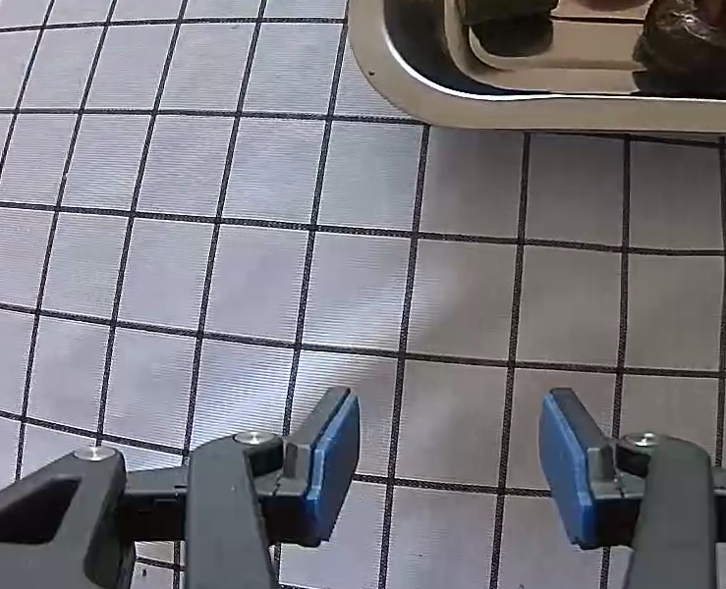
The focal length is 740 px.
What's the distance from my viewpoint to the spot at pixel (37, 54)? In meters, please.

0.292 m.

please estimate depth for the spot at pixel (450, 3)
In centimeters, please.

26.0 cm.

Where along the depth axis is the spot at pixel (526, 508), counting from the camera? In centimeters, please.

22.4 cm.

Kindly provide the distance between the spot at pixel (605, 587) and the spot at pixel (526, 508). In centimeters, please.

3.8 cm.

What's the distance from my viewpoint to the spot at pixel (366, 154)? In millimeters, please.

256 mm.

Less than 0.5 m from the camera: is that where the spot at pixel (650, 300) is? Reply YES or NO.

YES.

